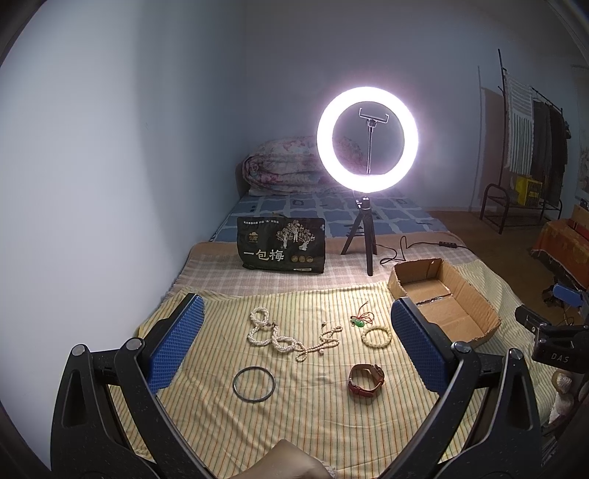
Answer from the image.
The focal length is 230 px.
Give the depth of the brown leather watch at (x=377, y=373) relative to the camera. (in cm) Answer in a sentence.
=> The estimated depth of the brown leather watch at (x=377, y=373) from the camera is 30.3 centimetres.
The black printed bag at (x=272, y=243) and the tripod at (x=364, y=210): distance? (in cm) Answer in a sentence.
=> The 3D distance between the black printed bag at (x=272, y=243) and the tripod at (x=364, y=210) comes to 25.8 centimetres.
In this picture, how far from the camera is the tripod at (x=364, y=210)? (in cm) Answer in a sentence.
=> The tripod at (x=364, y=210) lies at roughly 57.6 centimetres from the camera.
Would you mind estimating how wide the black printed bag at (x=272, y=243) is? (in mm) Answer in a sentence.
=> Measured across, the black printed bag at (x=272, y=243) comes to 145 millimetres.
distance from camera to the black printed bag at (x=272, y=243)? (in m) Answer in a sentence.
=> The distance between the lens and the black printed bag at (x=272, y=243) is 0.598 metres.
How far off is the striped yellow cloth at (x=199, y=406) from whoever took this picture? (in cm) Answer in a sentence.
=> Relative to the camera, the striped yellow cloth at (x=199, y=406) sits at a depth of 26.2 centimetres.
